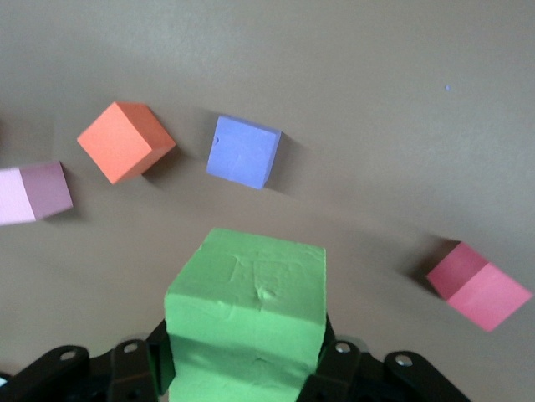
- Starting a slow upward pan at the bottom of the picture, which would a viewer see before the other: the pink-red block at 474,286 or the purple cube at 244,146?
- The pink-red block
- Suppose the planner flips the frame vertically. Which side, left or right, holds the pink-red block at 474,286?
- Right
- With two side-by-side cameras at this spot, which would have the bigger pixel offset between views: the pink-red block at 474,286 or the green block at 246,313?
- The green block
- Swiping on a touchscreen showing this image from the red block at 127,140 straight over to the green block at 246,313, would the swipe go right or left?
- Right
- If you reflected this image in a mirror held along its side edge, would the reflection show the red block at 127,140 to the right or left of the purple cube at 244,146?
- Right
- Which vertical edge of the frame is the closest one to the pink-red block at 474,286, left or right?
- Right
